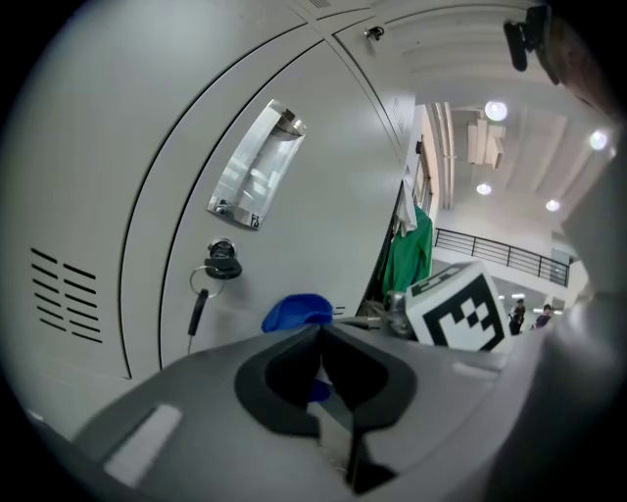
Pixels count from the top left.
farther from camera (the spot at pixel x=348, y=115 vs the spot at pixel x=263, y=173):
spot at pixel x=348, y=115
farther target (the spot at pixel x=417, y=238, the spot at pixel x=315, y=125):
spot at pixel x=417, y=238
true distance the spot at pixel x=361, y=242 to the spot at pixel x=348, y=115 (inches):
7
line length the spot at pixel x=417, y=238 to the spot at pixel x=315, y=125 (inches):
40
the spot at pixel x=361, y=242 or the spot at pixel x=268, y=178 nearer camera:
spot at pixel x=268, y=178
